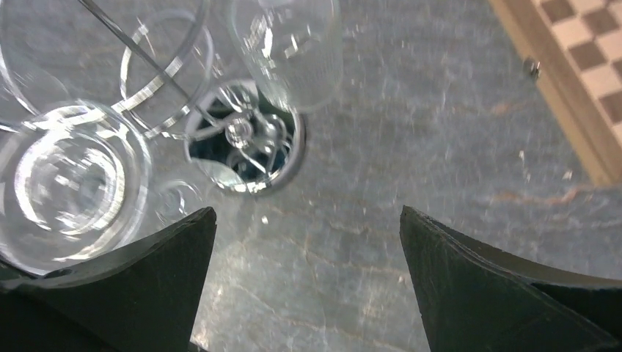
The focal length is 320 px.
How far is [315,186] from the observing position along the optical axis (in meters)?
0.36

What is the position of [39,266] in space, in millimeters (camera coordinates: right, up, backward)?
(-104, -34, -121)

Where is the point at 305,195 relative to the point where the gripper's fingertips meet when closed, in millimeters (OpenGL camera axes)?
(-3, -3, -208)

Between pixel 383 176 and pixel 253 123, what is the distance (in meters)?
0.17

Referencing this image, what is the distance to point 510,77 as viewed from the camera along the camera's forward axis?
14.06 inches

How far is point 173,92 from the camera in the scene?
0.41 metres

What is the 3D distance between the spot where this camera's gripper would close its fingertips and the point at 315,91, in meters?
0.11

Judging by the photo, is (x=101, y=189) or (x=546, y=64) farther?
(x=546, y=64)

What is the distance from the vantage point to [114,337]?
0.239ft

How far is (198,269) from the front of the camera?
12.6 centimetres

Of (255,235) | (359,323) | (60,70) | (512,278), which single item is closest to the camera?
(512,278)

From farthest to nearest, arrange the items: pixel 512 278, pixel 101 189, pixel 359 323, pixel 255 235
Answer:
pixel 255 235 > pixel 359 323 > pixel 101 189 > pixel 512 278

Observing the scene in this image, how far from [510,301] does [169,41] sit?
1.567ft

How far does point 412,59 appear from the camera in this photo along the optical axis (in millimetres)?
377

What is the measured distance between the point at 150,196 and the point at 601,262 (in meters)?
0.40

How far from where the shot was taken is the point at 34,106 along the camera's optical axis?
0.43m

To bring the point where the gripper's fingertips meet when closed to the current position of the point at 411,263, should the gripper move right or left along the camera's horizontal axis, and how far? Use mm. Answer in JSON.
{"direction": "right", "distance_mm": 44}

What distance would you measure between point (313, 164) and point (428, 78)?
169 millimetres

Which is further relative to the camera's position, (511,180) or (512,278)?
(511,180)

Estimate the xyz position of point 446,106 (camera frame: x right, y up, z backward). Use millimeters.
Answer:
(156, 80, -359)

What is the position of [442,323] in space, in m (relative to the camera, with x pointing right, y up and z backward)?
(0.043, -0.047, -0.102)

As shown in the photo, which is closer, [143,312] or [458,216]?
[143,312]

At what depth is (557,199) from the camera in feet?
1.06

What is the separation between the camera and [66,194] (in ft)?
0.42

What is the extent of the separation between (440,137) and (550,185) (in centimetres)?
12.1

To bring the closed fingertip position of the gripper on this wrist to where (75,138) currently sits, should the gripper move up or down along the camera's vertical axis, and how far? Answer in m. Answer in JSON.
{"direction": "up", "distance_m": 0.033}

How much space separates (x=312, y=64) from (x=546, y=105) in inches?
11.75
